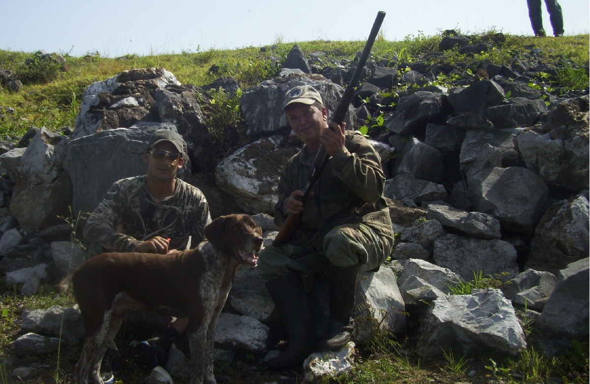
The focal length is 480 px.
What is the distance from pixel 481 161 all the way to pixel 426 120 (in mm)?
1252

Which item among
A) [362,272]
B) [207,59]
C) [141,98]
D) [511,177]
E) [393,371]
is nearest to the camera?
[393,371]

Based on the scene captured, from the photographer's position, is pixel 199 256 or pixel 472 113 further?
pixel 472 113

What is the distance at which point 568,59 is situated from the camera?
35.3 ft

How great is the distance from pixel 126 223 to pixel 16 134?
5.19 metres

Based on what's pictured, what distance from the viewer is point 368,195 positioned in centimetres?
410

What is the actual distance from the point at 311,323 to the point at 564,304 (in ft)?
6.73

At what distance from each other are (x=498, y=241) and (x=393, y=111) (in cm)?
363

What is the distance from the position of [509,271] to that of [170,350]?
3690 mm

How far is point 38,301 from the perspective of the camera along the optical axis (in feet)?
16.4

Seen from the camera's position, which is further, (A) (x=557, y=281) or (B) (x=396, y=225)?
(B) (x=396, y=225)

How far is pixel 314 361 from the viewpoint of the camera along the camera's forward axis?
375 centimetres

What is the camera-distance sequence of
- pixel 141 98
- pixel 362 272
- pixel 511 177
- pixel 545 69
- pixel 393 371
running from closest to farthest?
1. pixel 393 371
2. pixel 362 272
3. pixel 511 177
4. pixel 141 98
5. pixel 545 69

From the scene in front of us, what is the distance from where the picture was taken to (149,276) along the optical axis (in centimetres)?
373

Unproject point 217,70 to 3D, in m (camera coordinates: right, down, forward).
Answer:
(-1.76, -2.74, 10.91)

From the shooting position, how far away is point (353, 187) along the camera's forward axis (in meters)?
4.03

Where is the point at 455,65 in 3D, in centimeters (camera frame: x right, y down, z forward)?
(345, -273, 1038)

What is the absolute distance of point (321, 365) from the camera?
3.73 m

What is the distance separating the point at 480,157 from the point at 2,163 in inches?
259

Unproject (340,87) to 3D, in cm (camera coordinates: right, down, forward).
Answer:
(73, -167, 768)

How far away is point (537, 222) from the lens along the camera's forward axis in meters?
5.78

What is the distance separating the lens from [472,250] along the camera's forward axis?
5.56m

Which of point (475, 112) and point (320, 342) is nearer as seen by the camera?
point (320, 342)
